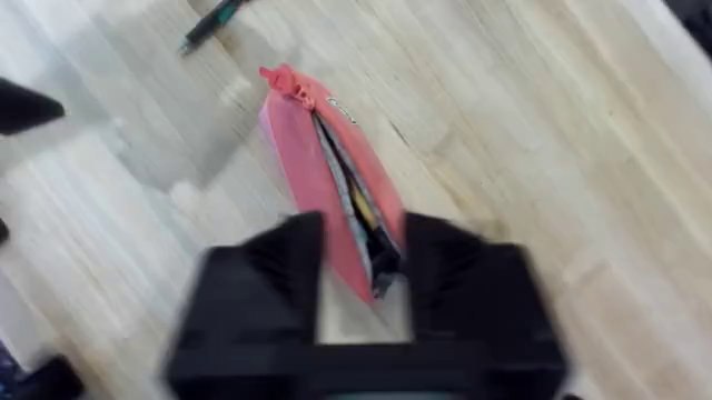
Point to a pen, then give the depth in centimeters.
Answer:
(213, 26), 42.9 centimeters

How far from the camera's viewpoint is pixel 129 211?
422 millimetres

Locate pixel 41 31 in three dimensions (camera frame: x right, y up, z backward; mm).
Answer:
(-337, 172, -429)

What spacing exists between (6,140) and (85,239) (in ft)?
0.436

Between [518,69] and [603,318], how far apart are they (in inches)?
10.98

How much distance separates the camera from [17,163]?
422mm

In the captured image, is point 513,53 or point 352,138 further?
point 513,53

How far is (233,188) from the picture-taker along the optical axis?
16.75 inches

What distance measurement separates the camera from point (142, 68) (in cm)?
42.9

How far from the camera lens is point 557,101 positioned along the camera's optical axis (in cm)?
43.5

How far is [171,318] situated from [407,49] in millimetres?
374

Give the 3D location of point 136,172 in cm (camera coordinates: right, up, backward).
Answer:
(-23.4, 2.3, -42.4)

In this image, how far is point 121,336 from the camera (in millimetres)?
416

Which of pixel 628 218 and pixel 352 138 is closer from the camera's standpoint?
pixel 352 138

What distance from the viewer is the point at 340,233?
0.363 metres

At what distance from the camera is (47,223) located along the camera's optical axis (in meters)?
0.420

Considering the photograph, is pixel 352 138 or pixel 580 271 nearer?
pixel 352 138

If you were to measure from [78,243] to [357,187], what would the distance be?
0.304 meters
